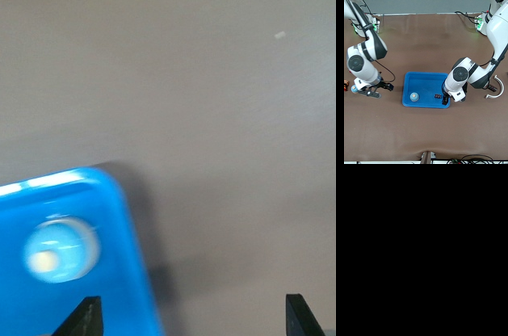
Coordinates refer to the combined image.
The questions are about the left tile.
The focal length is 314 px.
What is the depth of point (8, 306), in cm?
33.3
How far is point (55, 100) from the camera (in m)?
0.305
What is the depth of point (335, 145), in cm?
30.0
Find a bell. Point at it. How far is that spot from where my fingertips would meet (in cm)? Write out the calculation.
Where the fingertips would meet: pixel (193, 301), depth ≈ 16.4 cm
Bell: pixel (59, 250), depth ≈ 28.5 cm
Ahead = object depth - fingertip depth = 28.5 - 16.4 = 12.1 cm
Right of the fingertips ≈ -13.0 cm
Down from the fingertips ≈ -0.1 cm
Total distance = √(ahead² + right² + down²) = √(12.1² + (-13.0)² + (-0.1)²) = 17.8 cm
